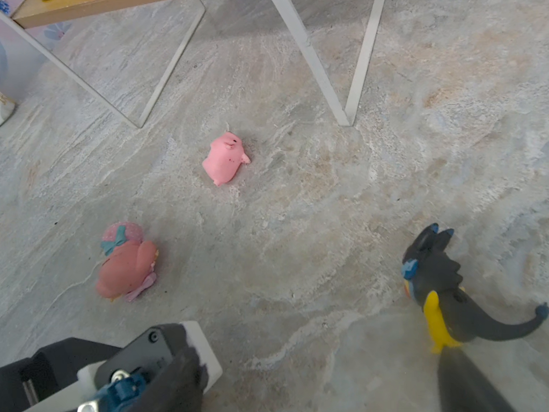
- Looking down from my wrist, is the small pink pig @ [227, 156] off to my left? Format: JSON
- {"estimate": true}
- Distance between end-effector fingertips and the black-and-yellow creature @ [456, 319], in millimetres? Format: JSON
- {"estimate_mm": 126}
